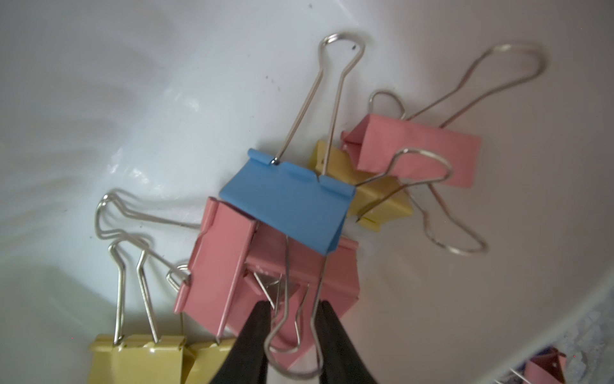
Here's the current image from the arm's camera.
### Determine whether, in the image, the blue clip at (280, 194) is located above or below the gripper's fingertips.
Above

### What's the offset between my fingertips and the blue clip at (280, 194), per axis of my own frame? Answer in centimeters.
0.6 centimeters to the left, 4.8 centimeters up, 1.3 centimeters forward

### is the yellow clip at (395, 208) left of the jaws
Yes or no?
No

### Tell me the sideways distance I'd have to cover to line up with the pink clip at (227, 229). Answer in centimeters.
2.9 centimeters to the left

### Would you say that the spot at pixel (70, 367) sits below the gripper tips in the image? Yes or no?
Yes

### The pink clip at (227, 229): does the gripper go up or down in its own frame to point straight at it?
Up

